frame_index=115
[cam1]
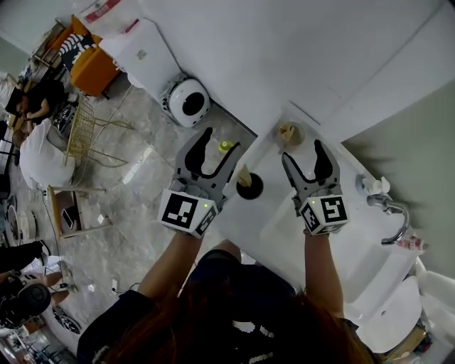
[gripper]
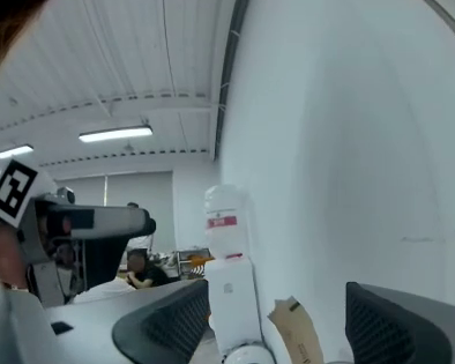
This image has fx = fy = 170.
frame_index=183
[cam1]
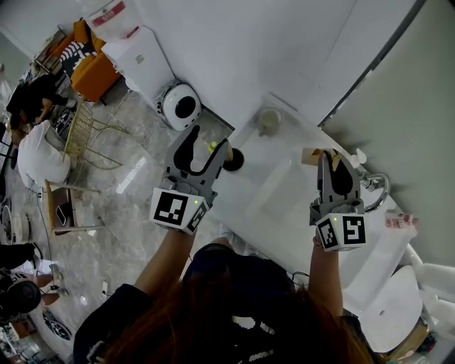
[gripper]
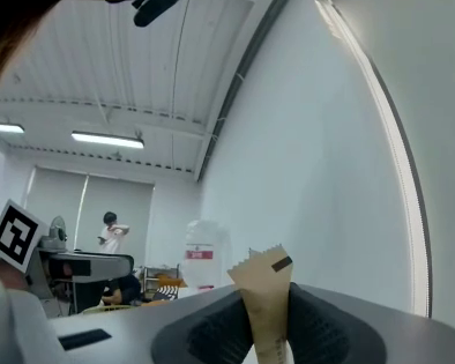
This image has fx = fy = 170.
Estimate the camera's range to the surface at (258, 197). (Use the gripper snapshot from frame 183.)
About 0.80 m.
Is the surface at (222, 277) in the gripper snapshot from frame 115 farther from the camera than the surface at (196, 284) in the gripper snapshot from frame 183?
Nope.
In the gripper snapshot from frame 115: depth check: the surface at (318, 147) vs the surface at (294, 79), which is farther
The surface at (294, 79).
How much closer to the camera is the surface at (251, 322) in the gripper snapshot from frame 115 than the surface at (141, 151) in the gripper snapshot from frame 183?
3.03 m.
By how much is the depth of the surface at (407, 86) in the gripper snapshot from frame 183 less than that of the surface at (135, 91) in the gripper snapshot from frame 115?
2.18 m.
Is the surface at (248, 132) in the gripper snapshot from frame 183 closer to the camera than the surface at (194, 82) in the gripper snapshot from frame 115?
Yep.
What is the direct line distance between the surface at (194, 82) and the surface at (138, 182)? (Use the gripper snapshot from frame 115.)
About 3.32 m.
